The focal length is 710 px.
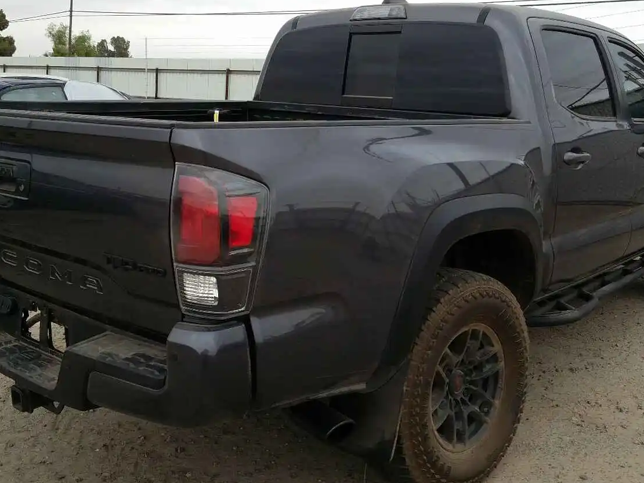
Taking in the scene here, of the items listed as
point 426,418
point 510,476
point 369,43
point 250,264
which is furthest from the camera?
point 369,43

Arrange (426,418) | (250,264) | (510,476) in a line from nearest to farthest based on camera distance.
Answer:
(250,264) → (426,418) → (510,476)

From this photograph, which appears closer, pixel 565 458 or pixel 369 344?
pixel 369 344

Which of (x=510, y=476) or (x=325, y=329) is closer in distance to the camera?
(x=325, y=329)

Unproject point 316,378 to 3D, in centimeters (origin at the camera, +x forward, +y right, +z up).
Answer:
(225, -2, -43)

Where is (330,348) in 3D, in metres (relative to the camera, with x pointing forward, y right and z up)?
(2.26, 0.03, -0.34)

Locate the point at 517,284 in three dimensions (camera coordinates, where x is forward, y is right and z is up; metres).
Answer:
(3.27, 0.90, -0.20)

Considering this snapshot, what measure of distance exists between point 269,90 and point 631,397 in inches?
105

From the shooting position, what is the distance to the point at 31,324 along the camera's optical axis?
2887 millimetres

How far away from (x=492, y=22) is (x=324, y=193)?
1.58m

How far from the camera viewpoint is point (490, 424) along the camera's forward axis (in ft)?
9.79

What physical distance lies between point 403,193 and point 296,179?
1.46 ft

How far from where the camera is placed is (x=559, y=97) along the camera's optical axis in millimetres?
3418

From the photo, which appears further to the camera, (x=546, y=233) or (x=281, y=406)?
(x=546, y=233)

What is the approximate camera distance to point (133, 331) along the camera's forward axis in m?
2.28

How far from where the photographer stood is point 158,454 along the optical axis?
3.19m

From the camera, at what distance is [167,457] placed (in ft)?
10.4

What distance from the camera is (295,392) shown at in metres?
2.23

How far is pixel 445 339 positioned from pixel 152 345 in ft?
3.53

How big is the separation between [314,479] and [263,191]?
1548 mm

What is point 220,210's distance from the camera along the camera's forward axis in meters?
1.97

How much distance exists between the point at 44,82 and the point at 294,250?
6515 millimetres

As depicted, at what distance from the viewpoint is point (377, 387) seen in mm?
2493
